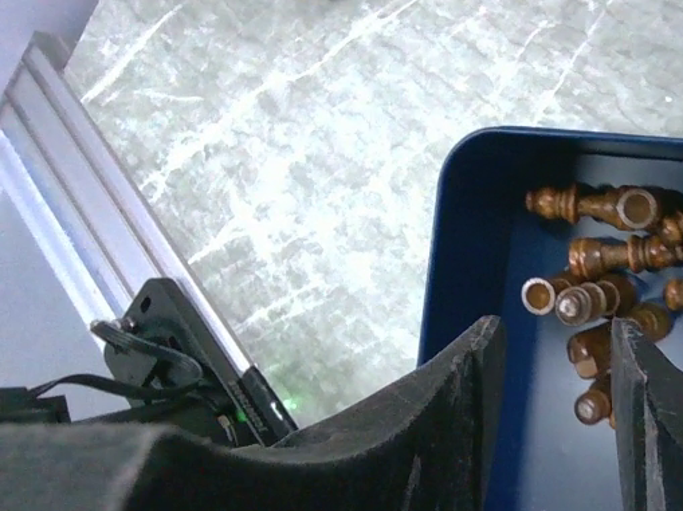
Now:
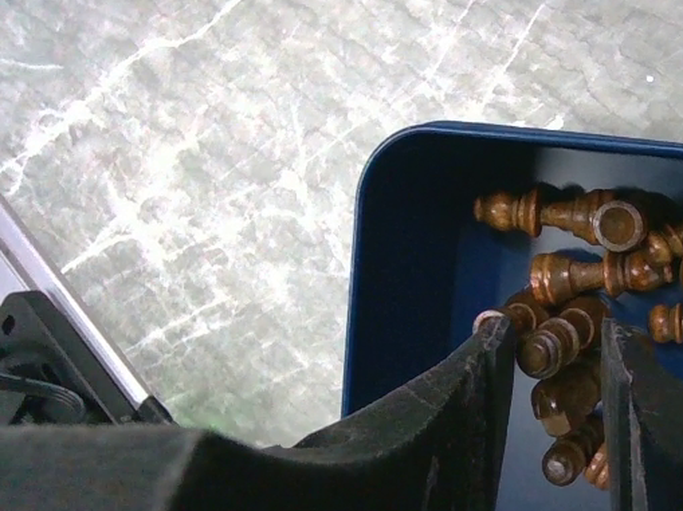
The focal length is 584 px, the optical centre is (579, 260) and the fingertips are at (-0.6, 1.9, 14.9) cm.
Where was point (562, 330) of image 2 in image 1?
[593, 291]
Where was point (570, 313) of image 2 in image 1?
[600, 284]
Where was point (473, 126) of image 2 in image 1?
[529, 128]
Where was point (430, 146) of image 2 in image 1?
[493, 147]
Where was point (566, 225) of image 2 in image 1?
[598, 214]
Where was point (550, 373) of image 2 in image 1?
[582, 326]
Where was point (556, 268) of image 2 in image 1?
[589, 249]
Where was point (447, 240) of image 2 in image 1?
[503, 232]
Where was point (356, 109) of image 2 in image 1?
[433, 127]
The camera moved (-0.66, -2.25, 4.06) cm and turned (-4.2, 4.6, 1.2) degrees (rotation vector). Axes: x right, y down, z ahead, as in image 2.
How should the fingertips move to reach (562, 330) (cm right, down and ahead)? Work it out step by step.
Match in image 1: (593, 291)
Lens distortion: small
Corrected for the turn = (593, 291) rotated by (4.2, -4.6, -1.2) degrees = (546, 248)
Parallax in y = 248 − 330 = -82 px
Pixels from centre = 248 − 260 = -12 px
Depth = (focal length × move down − pixels from centre × move ahead) ÷ parallax = (584 × (-2.25) − (-12) × 4.06) ÷ (-82) = (-1314 − (-48.72)) ÷ (-82) = -1265.28 ÷ (-82) = 15.4 cm
Right of the camera = (x − centre x) × depth ÷ focal length = (562 − 579) × 15.4 ÷ 584 = -0.4 cm
Down from the camera = (y − centre y) × depth ÷ focal length = (330 − 260) × 15.4 ÷ 584 = 1.8 cm
Offset = (right, down, depth) − fingertips = (-0.4, 1.8, 15.4) − (-0.6, 1.9, 14.9) = (0.2, -0.1, 0.5) cm
Between the fingers? yes
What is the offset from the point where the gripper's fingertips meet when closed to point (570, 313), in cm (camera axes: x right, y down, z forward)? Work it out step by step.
Match in image 1: (600, 284)
Lens distortion: small
Corrected for the turn = (600, 284) rotated by (4.2, -4.6, -1.2) degrees = (553, 241)
Parallax in y = 241 − 313 = -72 px
Pixels from centre = 241 − 260 = -19 px
Depth = (focal length × move down − pixels from centre × move ahead) ÷ parallax = (584 × (-2.25) − (-19) × 4.06) ÷ (-72) = (-1314 − (-77.14)) ÷ (-72) = -1236.86 ÷ (-72) = 17.2 cm
Right of the camera = (x − centre x) × depth ÷ focal length = (570 − 579) × 17.2 ÷ 584 = -0.3 cm
Down from the camera = (y − centre y) × depth ÷ focal length = (313 − 260) × 17.2 ÷ 584 = 1.6 cm
Offset = (right, down, depth) − fingertips = (-0.3, 1.6, 17.2) − (-0.6, 1.9, 14.9) = (0.3, -0.3, 2.3) cm
Between the fingers? no
